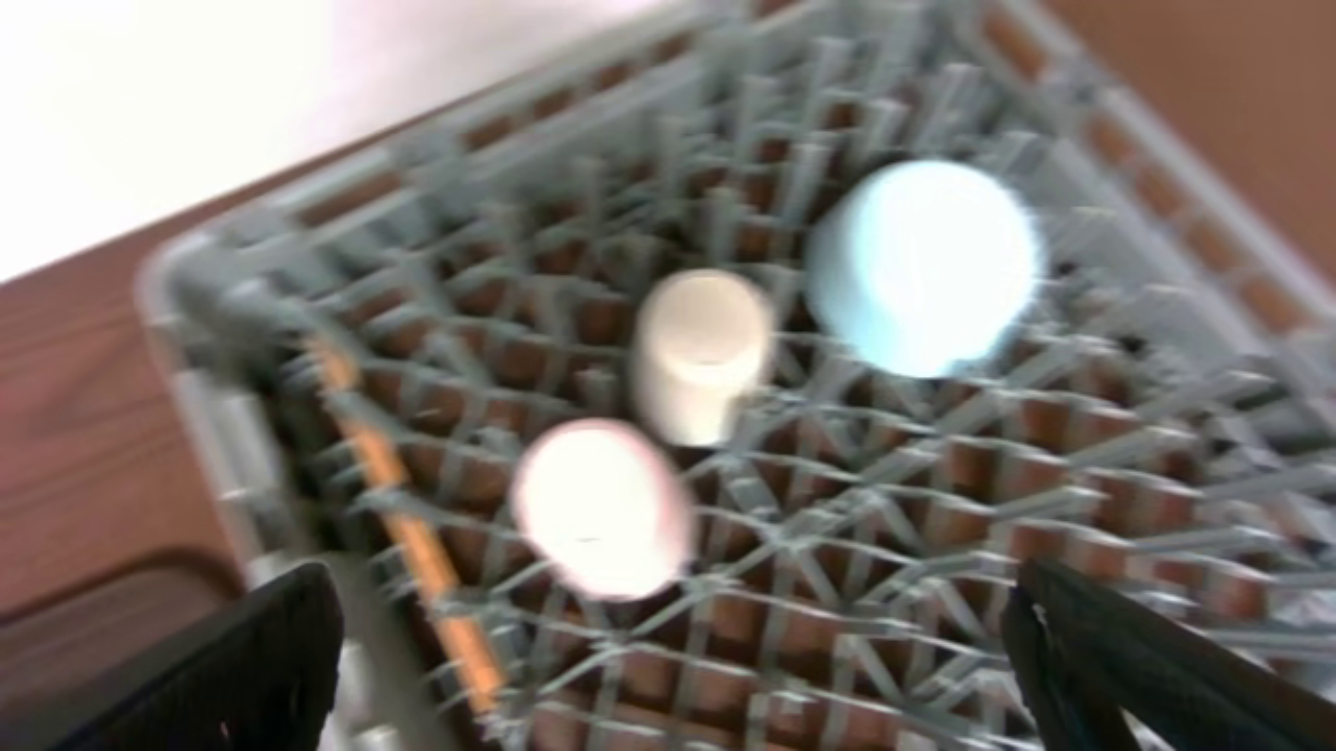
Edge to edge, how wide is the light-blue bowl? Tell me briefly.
About 4.4 inches, judging by the image.
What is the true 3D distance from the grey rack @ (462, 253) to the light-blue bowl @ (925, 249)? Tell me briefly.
About 10.6 inches.
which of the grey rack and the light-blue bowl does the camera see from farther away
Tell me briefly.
Looks like the grey rack.
